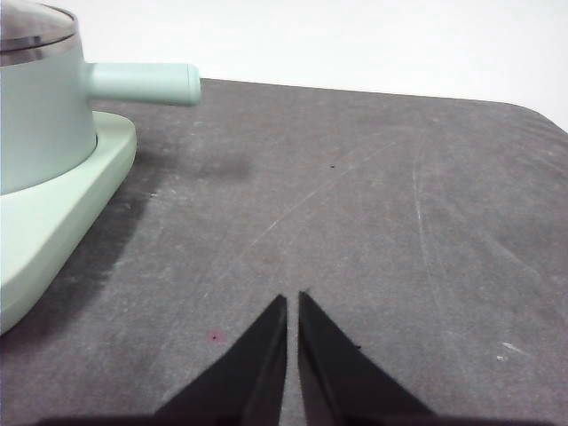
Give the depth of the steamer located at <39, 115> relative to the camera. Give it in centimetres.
approximately 25.8 cm
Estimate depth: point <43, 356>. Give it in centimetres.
approximately 22.8 cm
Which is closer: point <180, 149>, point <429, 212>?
point <429, 212>
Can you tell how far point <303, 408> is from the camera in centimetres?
approximately 21.6 cm
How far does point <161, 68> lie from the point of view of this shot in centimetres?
approximately 29.9 cm
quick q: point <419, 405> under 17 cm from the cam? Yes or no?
yes
